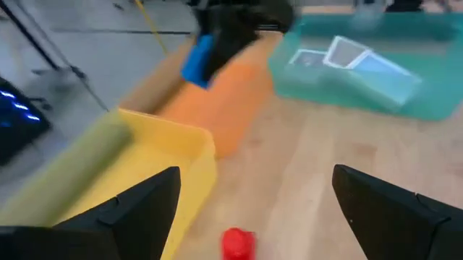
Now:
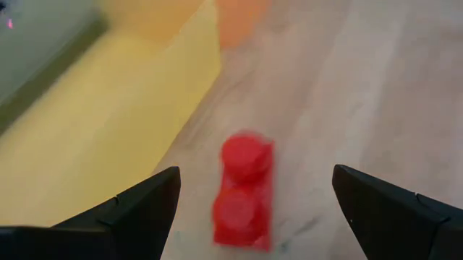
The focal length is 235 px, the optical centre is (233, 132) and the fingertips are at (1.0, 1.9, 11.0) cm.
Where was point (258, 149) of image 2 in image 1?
[245, 239]
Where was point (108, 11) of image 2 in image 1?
[136, 128]
